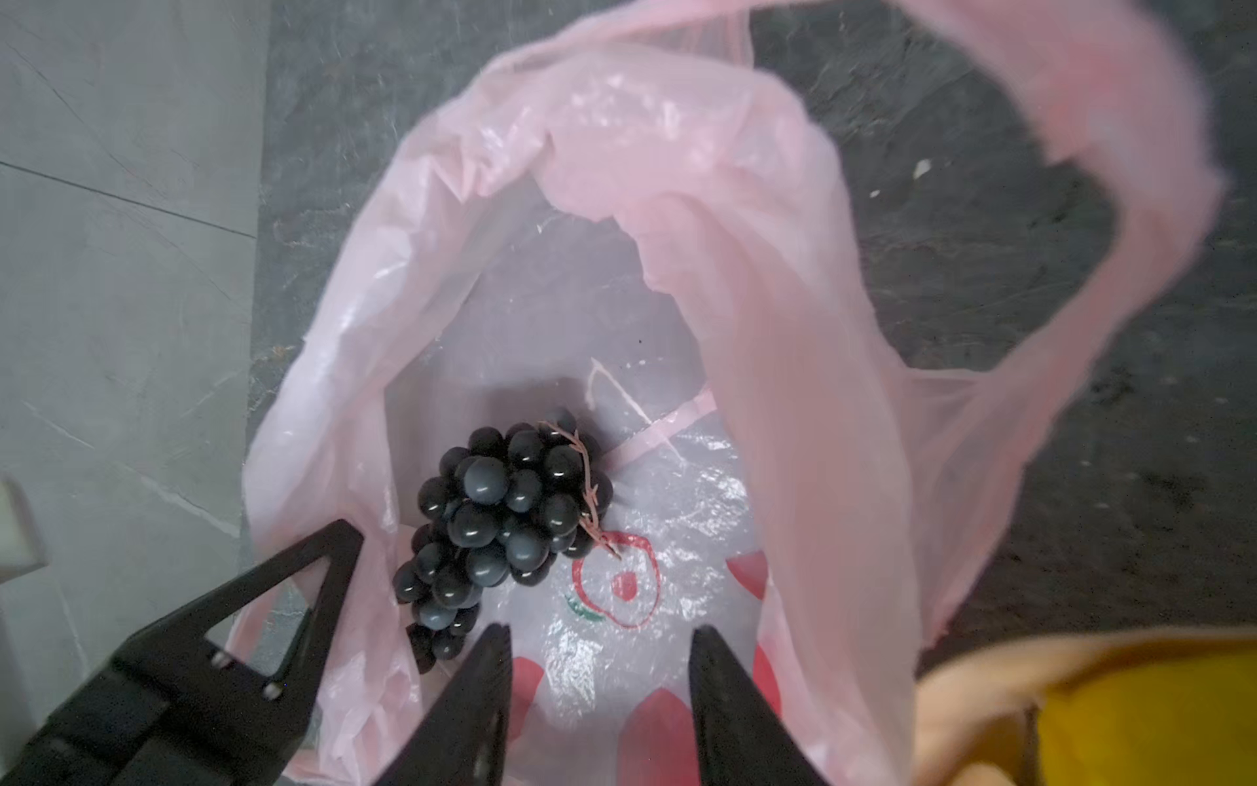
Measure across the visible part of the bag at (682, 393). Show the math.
Actual size ≈ 27.4 cm
Opposite edges: (279, 393), (1072, 393)
Size in the image = 1072 - 279 = 793 px
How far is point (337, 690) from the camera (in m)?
0.20
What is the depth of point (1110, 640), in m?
0.10
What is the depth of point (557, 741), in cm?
23.5
